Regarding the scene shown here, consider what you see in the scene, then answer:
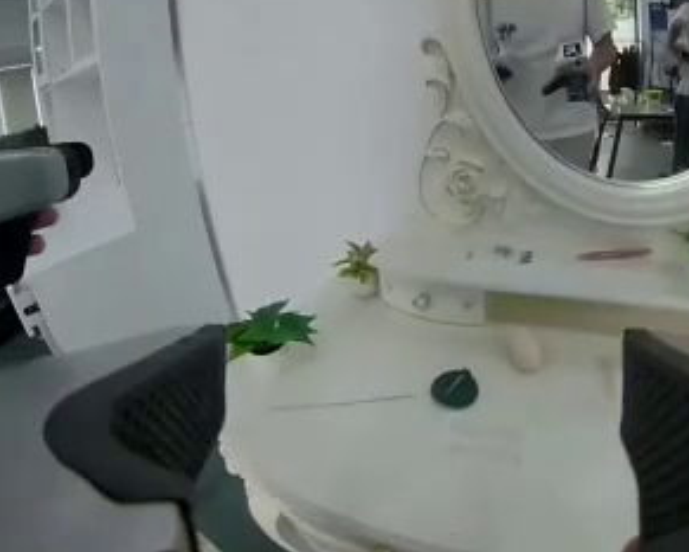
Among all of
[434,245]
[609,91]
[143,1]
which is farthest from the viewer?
[143,1]

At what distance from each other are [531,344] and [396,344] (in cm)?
18.5

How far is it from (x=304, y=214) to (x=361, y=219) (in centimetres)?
19.4

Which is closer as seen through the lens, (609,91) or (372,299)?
(609,91)

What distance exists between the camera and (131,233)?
1.097m

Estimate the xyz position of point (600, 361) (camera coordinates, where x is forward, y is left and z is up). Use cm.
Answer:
(41.3, -32.1, -13.2)

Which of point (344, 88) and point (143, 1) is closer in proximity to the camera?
point (344, 88)

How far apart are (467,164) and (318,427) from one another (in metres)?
0.408

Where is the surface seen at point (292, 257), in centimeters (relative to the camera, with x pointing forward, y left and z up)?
(107.5, 15.2, 5.2)

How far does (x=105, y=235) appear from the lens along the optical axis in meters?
1.075

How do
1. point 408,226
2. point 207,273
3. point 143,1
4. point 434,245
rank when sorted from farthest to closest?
point 207,273 → point 143,1 → point 408,226 → point 434,245

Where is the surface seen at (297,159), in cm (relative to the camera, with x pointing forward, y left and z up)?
(86.1, 12.3, 28.0)

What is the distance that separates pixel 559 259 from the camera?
0.462 metres

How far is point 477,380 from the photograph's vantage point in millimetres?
446

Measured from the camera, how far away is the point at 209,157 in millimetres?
1129

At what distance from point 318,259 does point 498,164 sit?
0.612 m

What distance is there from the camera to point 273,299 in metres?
1.276

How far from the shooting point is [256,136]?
0.923 metres

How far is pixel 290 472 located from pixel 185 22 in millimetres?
1188

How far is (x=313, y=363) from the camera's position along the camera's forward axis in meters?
0.524

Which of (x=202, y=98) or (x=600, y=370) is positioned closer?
(x=600, y=370)

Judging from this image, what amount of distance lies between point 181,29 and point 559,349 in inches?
51.12

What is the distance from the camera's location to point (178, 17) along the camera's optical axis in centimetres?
92.5
